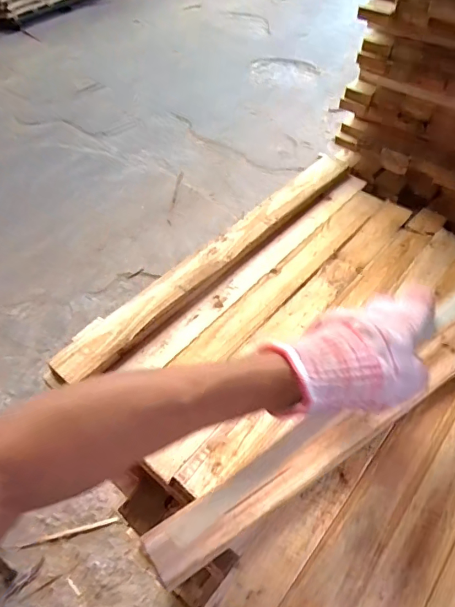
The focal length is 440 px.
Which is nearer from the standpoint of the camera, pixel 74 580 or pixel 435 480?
pixel 435 480

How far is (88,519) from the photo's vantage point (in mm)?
1355

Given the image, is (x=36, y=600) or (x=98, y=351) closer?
(x=98, y=351)

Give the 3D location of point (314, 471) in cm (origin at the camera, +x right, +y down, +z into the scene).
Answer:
(7.4, 14.3, 37.6)

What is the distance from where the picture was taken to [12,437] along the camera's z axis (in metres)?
0.260

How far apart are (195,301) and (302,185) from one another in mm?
252

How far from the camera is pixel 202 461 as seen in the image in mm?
395

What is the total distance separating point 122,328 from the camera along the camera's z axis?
0.466 meters

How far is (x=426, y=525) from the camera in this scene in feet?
1.201

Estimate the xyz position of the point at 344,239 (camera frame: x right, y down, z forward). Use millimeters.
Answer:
(153, -83, 581)

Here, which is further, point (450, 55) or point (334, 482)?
point (450, 55)

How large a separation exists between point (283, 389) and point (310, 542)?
0.532 ft

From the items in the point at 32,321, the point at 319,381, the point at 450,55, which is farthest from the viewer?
the point at 32,321

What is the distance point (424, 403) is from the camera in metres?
0.436

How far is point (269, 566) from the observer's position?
1.137 feet

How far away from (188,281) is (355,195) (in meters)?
0.295

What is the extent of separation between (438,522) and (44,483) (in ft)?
1.021

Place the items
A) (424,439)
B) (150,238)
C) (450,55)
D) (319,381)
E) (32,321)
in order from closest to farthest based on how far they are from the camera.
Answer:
1. (319,381)
2. (424,439)
3. (450,55)
4. (32,321)
5. (150,238)

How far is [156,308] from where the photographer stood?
486 millimetres

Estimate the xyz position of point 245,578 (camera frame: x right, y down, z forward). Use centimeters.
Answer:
(1.4, 21.0, 33.9)

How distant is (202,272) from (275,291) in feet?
0.291

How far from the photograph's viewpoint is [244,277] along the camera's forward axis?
533 mm

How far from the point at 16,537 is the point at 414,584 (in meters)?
1.238
